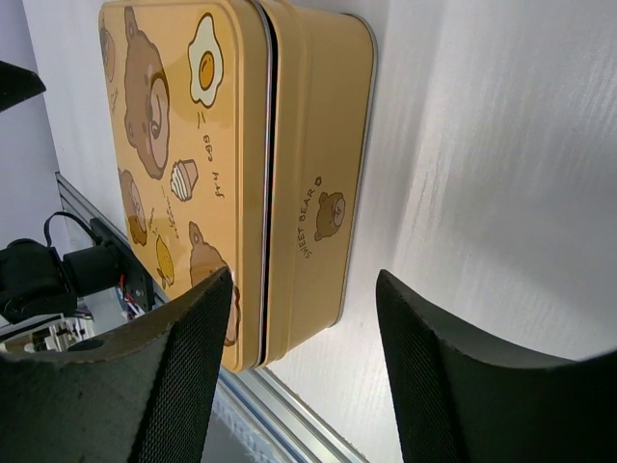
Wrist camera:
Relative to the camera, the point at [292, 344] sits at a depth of 20.7 cm.
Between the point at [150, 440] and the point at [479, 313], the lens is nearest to the point at [150, 440].
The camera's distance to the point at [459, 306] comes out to 17.2 cm.
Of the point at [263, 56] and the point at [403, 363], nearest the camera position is the point at [403, 363].
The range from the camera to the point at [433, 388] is 7.9 cm.
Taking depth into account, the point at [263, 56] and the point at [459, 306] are 13.4 cm apart.
